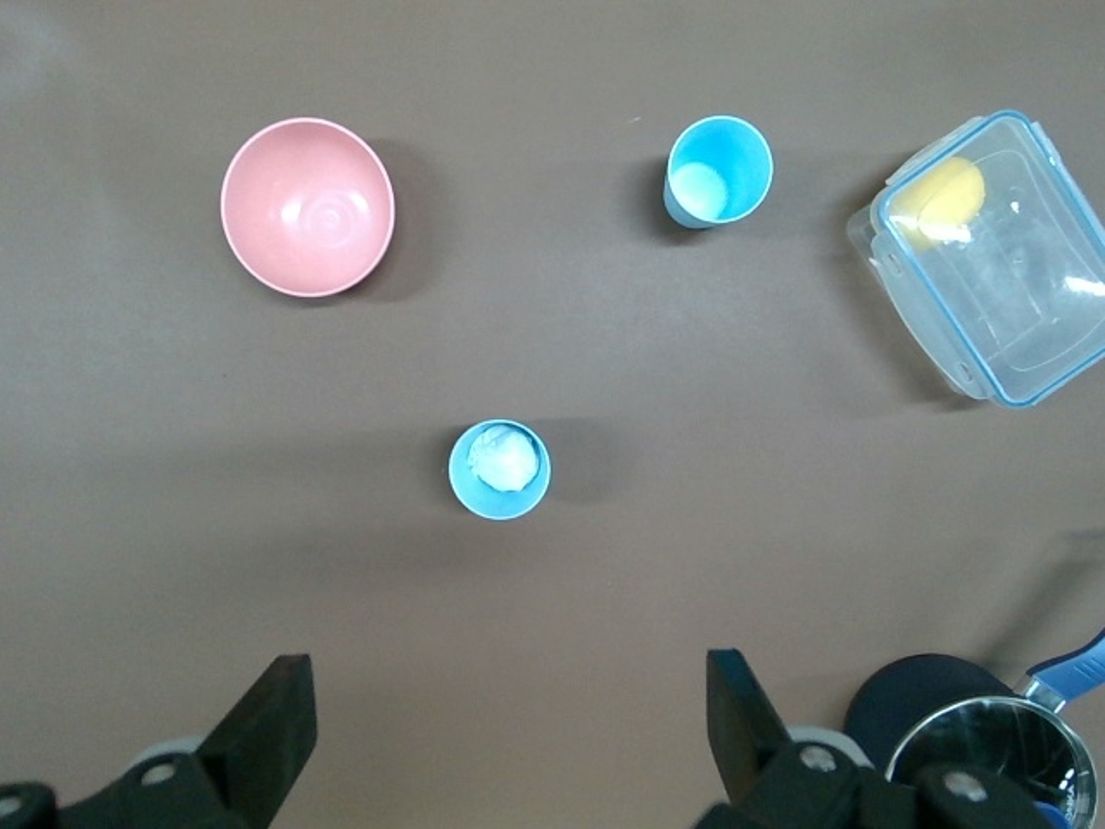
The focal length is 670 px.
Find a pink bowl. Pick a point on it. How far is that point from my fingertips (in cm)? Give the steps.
Where the fingertips would meet: pixel (512, 660), depth ≈ 16.4 cm
Pink bowl: pixel (308, 199), depth ≈ 55.2 cm
Ahead = object depth − fingertip depth = 55.2 − 16.4 = 38.8 cm
Right of the fingertips ≈ -19.5 cm
Down from the fingertips ≈ -24.0 cm
Distance = √(ahead² + right² + down²) = √(38.8² + (-19.5)² + (-24.0)²) = 49.6 cm
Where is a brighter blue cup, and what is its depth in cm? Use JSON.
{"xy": [719, 163], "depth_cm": 54.7}
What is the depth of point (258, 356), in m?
0.578
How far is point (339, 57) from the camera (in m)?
0.553
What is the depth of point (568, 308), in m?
0.575
